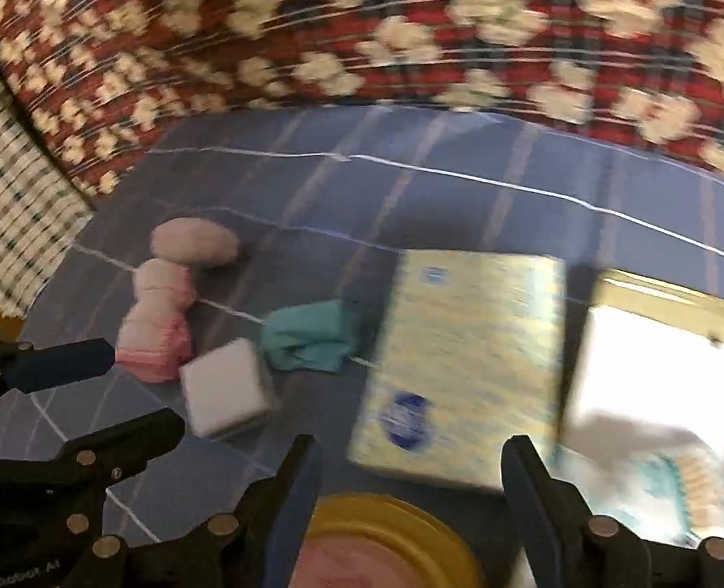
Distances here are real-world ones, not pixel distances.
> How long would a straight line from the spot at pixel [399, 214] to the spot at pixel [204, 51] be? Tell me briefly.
Straight line: 34.5cm.
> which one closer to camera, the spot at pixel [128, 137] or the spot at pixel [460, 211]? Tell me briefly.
The spot at pixel [460, 211] is the nearer one.
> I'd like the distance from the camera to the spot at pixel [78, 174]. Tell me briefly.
About 79.7cm from the camera.
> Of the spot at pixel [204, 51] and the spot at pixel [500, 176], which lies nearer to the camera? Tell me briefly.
the spot at pixel [500, 176]
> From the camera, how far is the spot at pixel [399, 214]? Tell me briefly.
It's about 33.4cm away.
